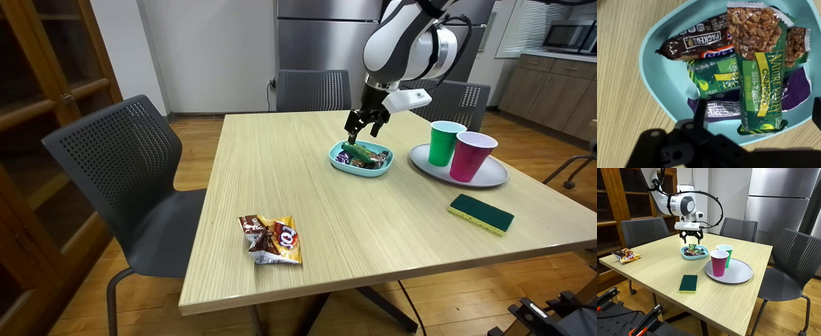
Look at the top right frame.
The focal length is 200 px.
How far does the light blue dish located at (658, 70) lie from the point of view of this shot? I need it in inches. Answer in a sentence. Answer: The light blue dish located at (658, 70) lies at roughly 9.0 inches from the camera.
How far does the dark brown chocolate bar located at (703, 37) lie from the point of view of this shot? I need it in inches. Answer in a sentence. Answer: The dark brown chocolate bar located at (703, 37) lies at roughly 7.9 inches from the camera.
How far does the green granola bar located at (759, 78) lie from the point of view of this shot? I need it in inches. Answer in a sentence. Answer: The green granola bar located at (759, 78) lies at roughly 7.1 inches from the camera.
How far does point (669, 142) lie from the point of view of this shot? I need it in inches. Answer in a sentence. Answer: Point (669, 142) lies at roughly 4.5 inches from the camera.
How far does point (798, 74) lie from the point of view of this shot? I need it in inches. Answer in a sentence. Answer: Point (798, 74) lies at roughly 8.6 inches from the camera.
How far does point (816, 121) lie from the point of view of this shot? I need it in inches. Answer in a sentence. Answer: Point (816, 121) lies at roughly 5.9 inches from the camera.
